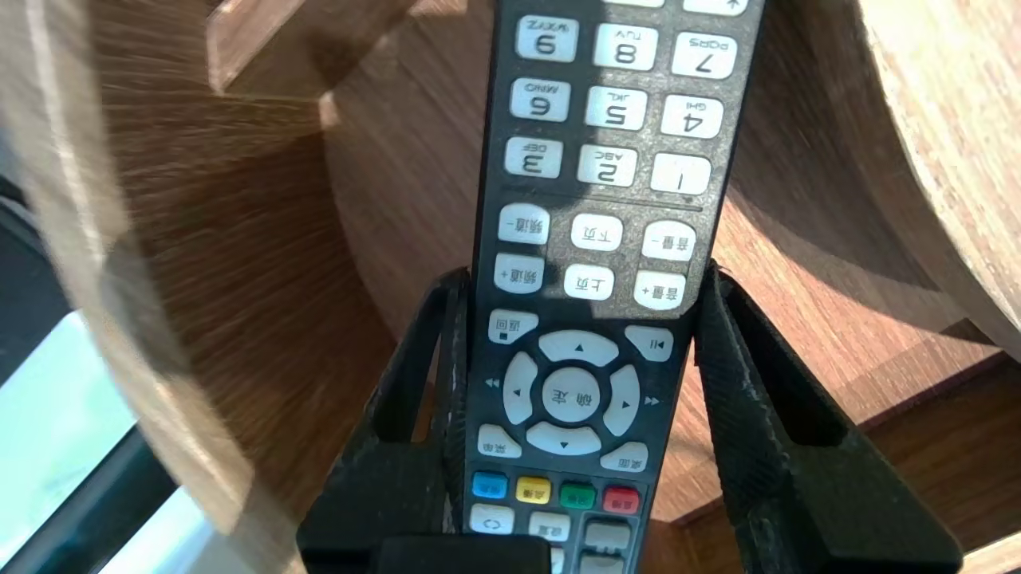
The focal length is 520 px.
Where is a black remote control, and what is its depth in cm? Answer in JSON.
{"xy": [618, 72], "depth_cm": 9.2}
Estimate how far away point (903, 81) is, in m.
0.082
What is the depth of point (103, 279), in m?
0.105
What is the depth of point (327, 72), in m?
0.170
